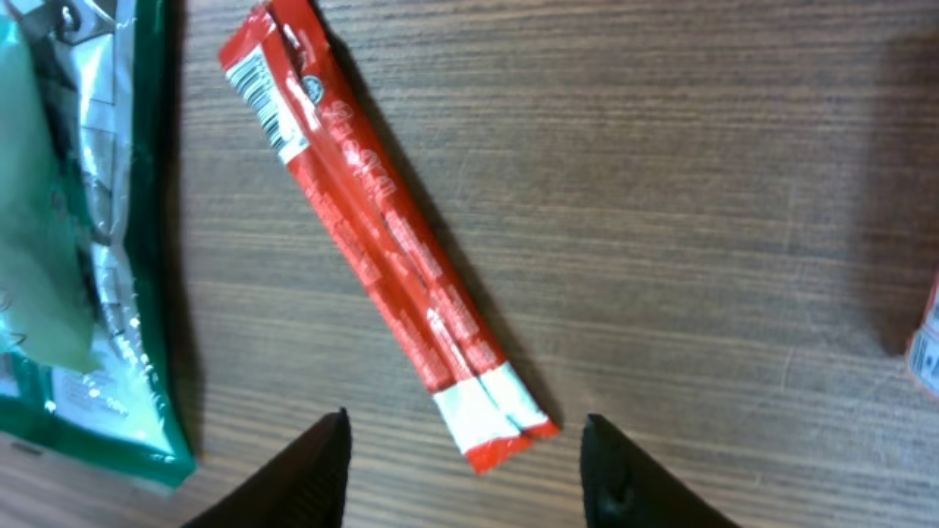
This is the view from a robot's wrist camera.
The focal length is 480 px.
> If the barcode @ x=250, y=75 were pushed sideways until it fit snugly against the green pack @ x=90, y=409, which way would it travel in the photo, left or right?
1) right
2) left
2
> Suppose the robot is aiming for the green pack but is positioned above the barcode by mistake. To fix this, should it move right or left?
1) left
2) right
1
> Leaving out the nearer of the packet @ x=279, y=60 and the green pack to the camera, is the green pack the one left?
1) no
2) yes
2
